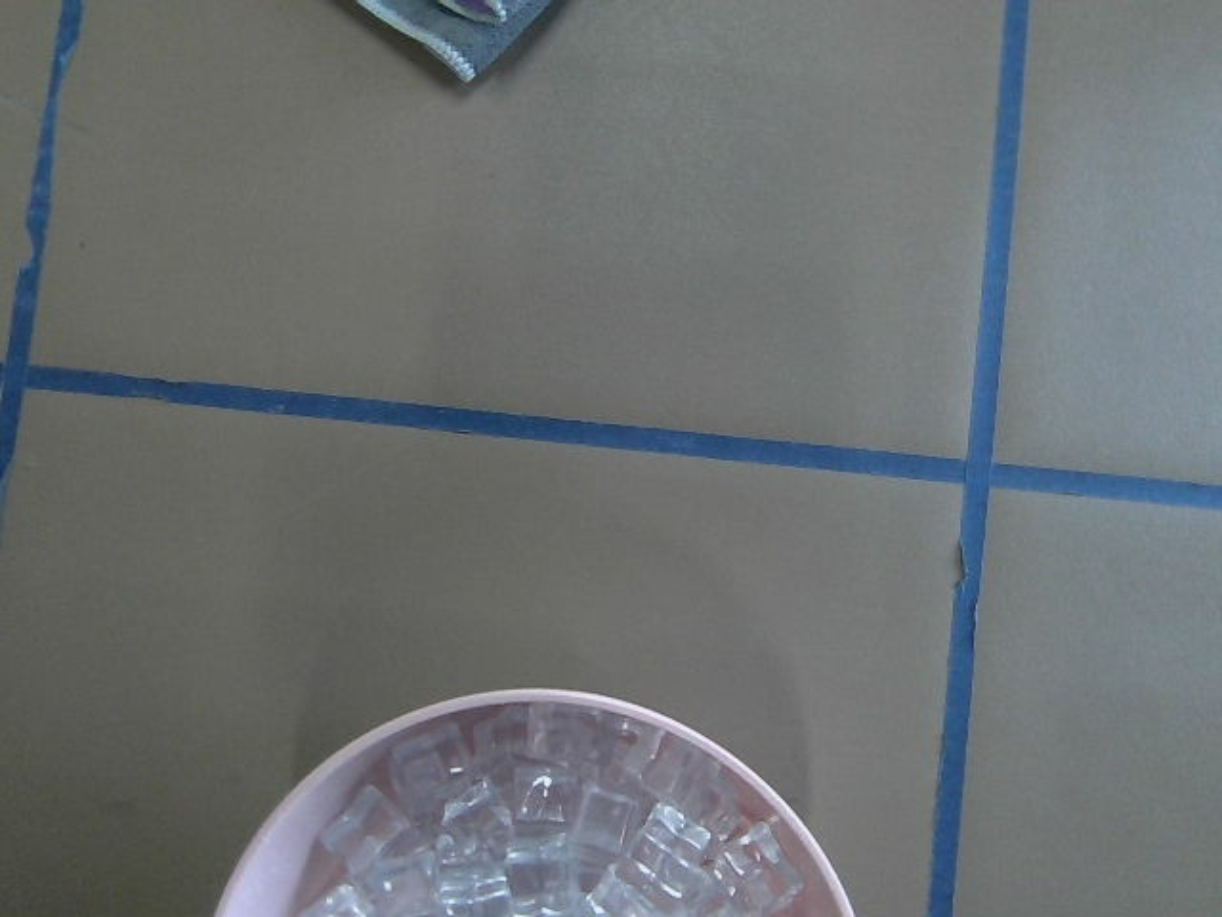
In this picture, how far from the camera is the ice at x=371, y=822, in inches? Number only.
12.1
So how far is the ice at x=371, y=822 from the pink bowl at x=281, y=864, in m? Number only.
0.032
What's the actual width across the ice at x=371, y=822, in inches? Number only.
0.9
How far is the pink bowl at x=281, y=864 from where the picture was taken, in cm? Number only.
28.5
